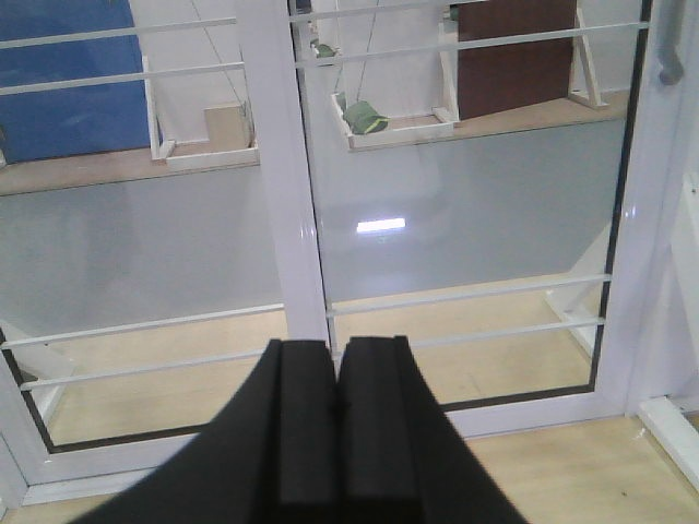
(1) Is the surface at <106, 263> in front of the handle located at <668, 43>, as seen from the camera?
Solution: no
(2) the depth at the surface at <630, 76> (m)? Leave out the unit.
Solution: 0.955
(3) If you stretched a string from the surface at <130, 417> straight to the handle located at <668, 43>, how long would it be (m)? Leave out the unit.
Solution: 1.273
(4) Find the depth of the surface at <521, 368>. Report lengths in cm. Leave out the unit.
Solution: 123.9
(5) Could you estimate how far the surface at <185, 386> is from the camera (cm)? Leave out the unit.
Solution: 121.6
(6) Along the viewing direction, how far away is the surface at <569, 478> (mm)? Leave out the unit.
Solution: 1137
